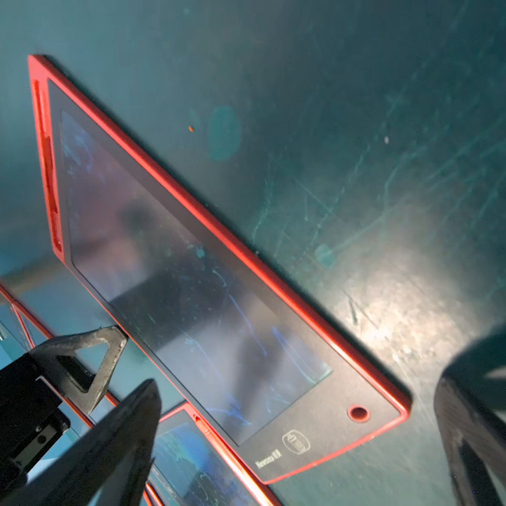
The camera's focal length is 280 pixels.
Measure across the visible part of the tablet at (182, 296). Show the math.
True size ≈ 23.2 cm
Endpoints: (41, 164), (346, 450)
Size in pixels = sqrt((346 - 41)^2 + (450 - 164)^2) = 418 px
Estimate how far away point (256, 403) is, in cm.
15.9
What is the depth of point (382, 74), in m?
0.070
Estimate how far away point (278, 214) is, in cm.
10.1
